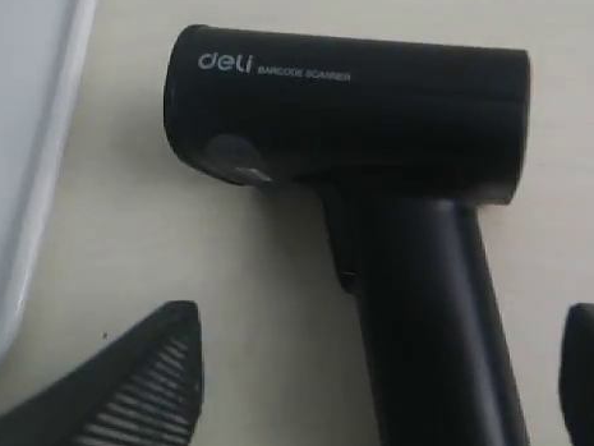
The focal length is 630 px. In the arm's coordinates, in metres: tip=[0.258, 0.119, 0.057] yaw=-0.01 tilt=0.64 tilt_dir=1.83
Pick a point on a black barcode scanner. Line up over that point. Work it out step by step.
Black barcode scanner: pixel (394, 148)
Spot straight below the gripper: (408, 340)
Gap right in the picture ≈ -0.002 m
Gap up in the picture ≈ 0.049 m
Picture right, in the arm's axes = (cos(yaw), sin(yaw)) = (cos(-0.01), sin(-0.01)) = (1.000, -0.010)
Picture up, in the arm's axes = (-sin(yaw), cos(yaw)) = (0.010, 1.000)
Move = gap right × picture right + gap up × picture up = -0.002 × (1.000, -0.010) + 0.049 × (0.010, 1.000) = (-0.002, 0.049) m
Target = tip + move = (0.258, 0.119) + (-0.002, 0.049) = (0.256, 0.168) m
Length of the move = √((-0.002)² + 0.049²) = 0.049 m
Lined up before the move (within 0.02 m)? 0.049 ≥ 0.02, so no
